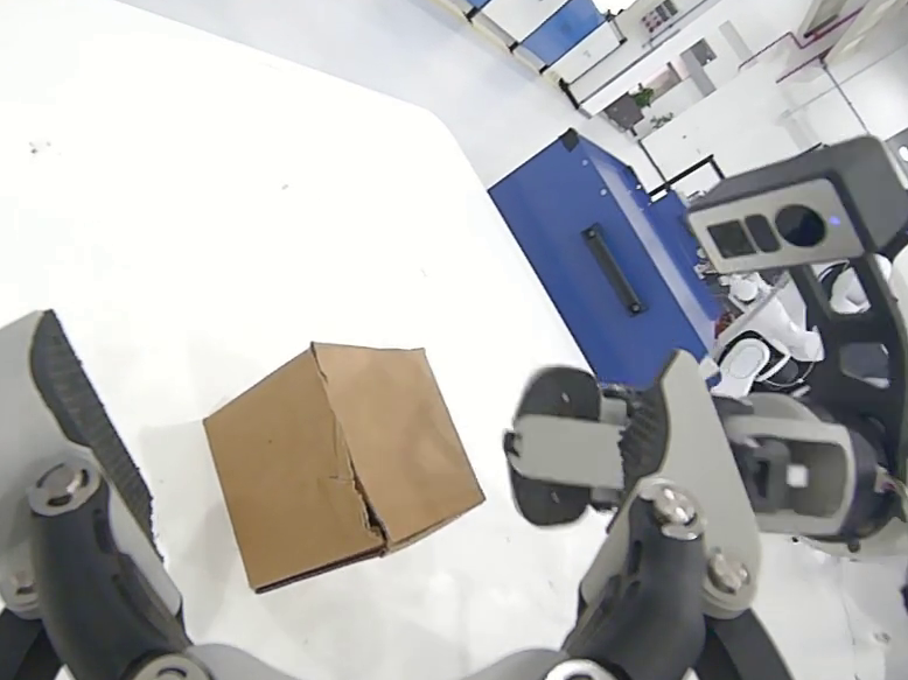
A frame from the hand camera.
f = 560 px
Question: Can you estimate how wide the box at (x=337, y=460) actually is? (Unit: inches) Number only.
Answer: 4

